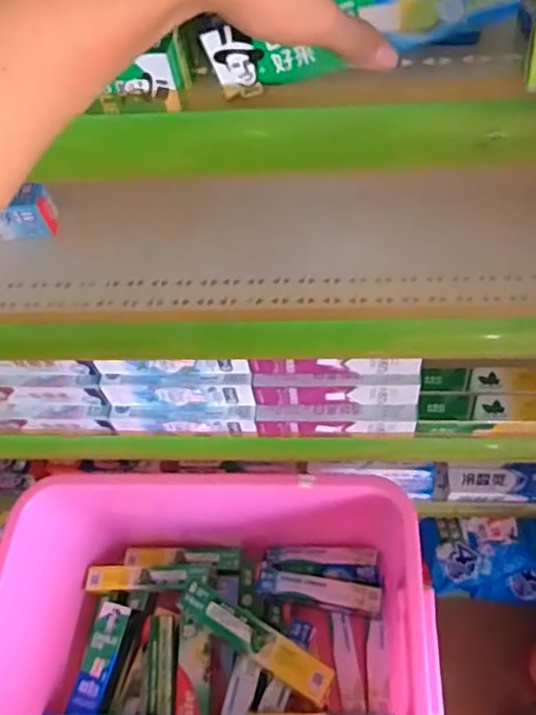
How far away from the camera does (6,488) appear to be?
108.9 centimetres

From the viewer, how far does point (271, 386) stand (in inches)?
29.37

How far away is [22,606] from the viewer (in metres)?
0.849

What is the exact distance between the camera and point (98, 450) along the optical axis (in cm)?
101.2

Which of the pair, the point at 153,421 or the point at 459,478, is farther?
the point at 459,478

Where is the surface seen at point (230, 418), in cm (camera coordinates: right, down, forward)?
(-4.7, 7.6, 78.4)

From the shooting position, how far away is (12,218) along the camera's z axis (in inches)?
24.87

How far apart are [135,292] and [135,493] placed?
0.475 metres

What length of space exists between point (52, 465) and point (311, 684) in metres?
0.521

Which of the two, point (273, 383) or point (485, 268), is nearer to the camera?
point (485, 268)

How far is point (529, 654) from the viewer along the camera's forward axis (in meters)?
1.248

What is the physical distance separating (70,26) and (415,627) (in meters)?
0.700

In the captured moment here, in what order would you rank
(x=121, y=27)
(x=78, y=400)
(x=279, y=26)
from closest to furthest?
(x=121, y=27), (x=279, y=26), (x=78, y=400)

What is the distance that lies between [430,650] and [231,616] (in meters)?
0.297

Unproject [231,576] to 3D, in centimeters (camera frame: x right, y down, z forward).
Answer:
(-5.7, 34.8, 101.2)

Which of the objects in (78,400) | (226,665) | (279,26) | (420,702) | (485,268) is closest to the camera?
(279,26)

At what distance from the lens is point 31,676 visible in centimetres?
88.0

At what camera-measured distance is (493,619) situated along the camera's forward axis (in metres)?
1.309

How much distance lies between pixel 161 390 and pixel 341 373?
0.227 meters

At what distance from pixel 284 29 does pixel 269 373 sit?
48.2cm

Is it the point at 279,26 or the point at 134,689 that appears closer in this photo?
the point at 279,26

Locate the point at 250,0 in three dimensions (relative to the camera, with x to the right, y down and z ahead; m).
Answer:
(-0.008, -0.169, 0.274)

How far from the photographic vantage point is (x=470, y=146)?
14.57 inches
